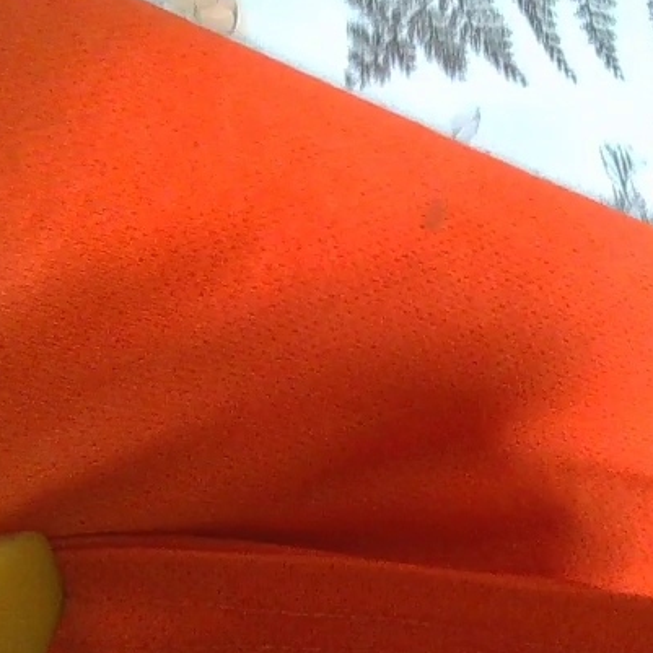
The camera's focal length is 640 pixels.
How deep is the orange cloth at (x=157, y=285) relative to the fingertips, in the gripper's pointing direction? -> About 0.027 m
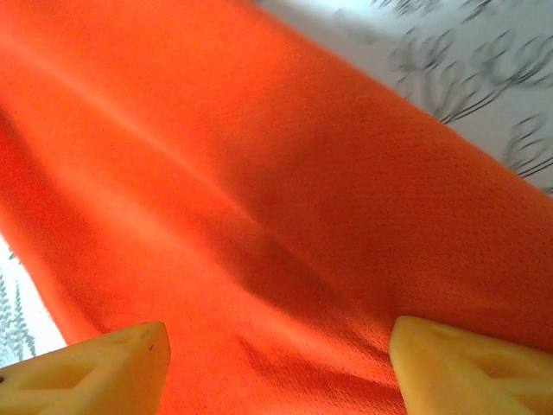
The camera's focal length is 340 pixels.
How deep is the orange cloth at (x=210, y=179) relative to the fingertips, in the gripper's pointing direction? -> About 0.036 m
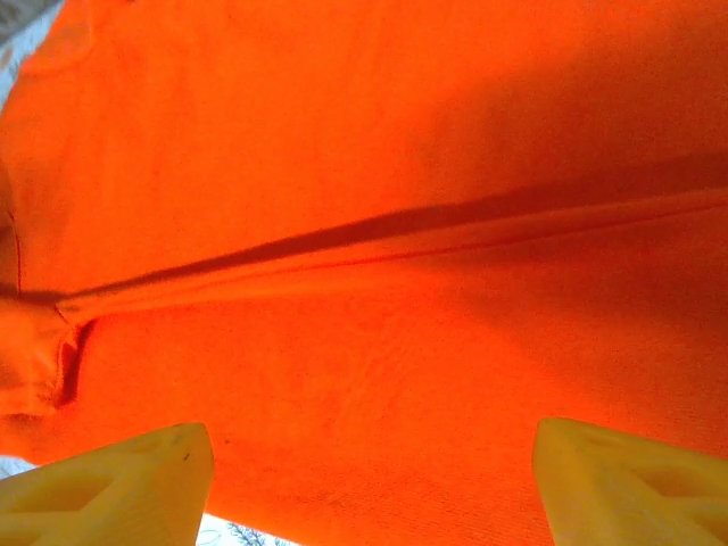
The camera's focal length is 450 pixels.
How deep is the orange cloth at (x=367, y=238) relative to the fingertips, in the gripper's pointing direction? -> About 0.108 m
